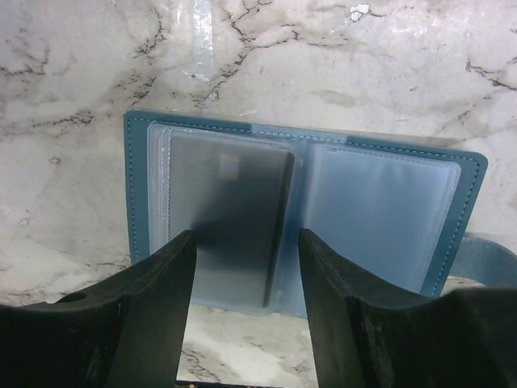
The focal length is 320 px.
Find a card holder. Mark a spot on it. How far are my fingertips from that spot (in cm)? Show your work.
Where the fingertips would meet: at (247, 237), depth ≈ 14.9 cm
Card holder: at (390, 204), depth ≈ 14.4 cm
Forward = object depth - fingertip depth = 14.4 - 14.9 = -0.5 cm
Right of the fingertips ≈ 6.5 cm
Down from the fingertips ≈ -1.6 cm
Distance = sqrt(forward^2 + right^2 + down^2) = sqrt((-0.5)^2 + 6.5^2 + (-1.6)^2) = 6.7 cm
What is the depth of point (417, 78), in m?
0.131
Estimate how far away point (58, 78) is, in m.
0.140
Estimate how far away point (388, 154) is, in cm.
13.8
